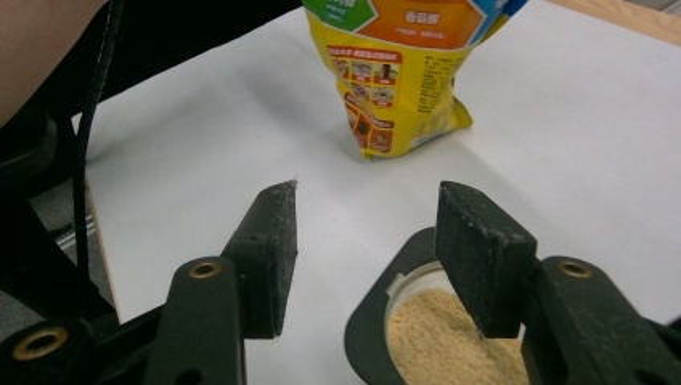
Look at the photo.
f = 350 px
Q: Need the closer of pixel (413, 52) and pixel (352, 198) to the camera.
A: Pixel (413, 52), it seems.
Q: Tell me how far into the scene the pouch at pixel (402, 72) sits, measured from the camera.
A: Somewhere near 8.8 inches.
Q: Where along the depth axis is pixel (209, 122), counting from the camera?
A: Maybe 13.9 inches.
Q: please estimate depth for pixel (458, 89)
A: 12.7 inches from the camera.
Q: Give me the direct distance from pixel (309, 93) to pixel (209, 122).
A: About 4.1 inches.
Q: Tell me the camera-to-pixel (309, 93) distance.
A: Approximately 14.0 inches.
